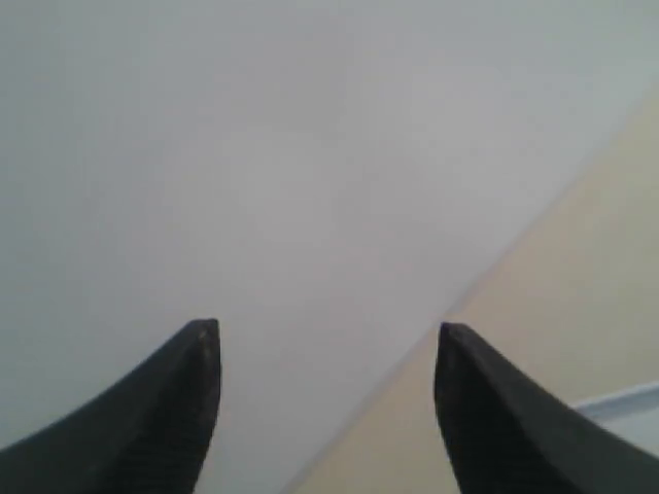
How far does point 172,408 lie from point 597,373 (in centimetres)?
49.2

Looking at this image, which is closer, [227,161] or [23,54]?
[23,54]

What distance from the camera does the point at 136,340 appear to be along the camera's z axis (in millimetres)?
424

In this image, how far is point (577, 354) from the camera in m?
0.503

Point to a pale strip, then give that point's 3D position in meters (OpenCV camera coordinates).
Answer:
(618, 399), at (0.251, 0.152, 0.443)

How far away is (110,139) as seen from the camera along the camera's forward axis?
1.239 ft

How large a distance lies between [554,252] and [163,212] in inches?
18.16

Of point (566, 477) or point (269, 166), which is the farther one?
point (269, 166)

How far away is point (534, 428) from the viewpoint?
75 mm

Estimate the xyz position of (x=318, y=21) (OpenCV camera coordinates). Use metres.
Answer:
(-0.008, -0.173, 0.435)

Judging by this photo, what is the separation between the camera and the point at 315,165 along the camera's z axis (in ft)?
1.526

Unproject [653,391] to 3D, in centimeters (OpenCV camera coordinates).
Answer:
(27.6, 14.2, 43.4)

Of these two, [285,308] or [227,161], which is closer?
[227,161]

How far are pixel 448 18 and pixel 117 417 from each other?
50.9 cm

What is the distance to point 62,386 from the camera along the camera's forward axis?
0.402m

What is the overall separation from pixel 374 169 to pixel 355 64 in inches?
3.96

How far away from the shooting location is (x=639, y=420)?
1.398 feet

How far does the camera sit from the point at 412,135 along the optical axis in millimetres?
512
